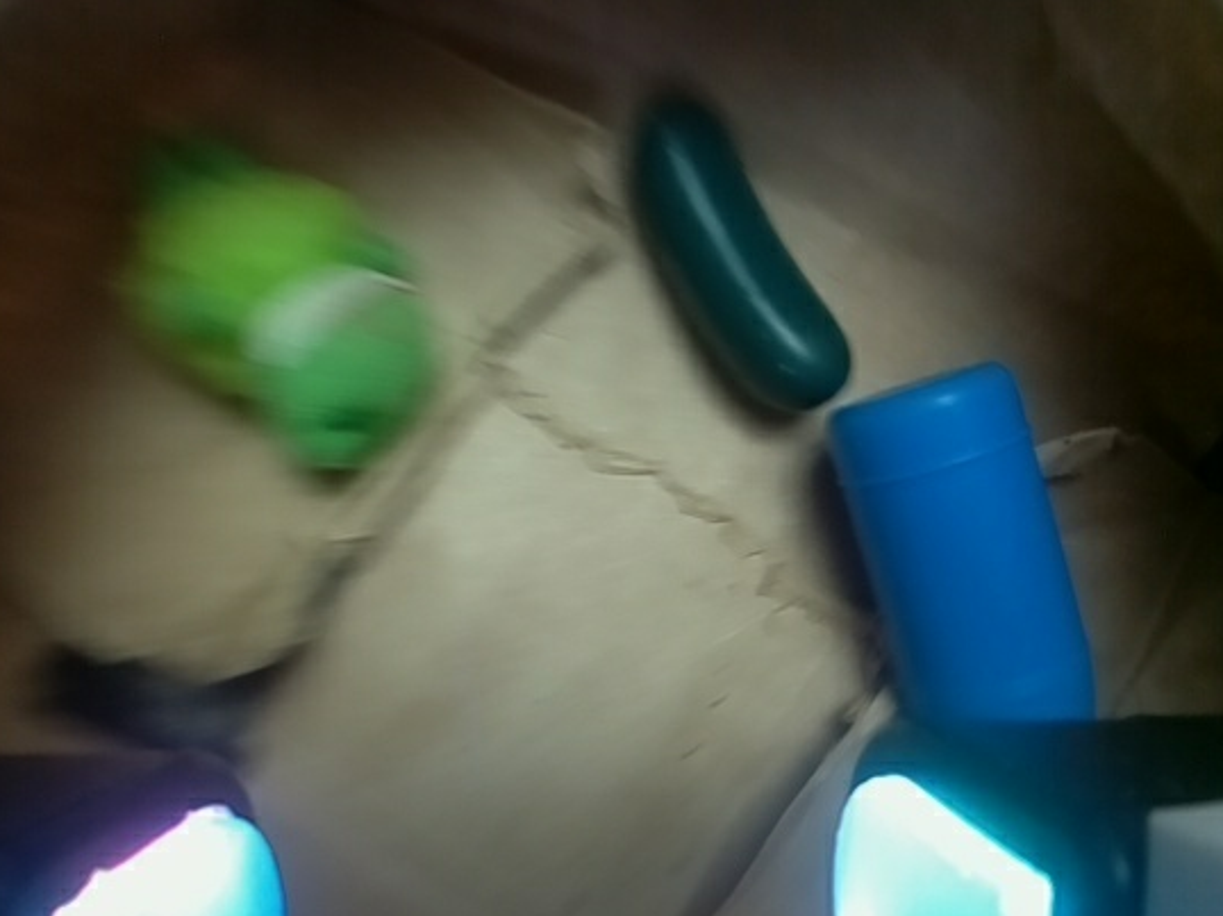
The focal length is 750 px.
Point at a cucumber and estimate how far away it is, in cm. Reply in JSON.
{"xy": [735, 253], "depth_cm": 14.8}
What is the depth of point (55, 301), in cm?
16.2
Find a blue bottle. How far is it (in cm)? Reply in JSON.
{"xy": [962, 548], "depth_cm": 12.5}
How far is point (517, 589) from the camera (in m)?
0.16
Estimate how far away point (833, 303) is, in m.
0.17
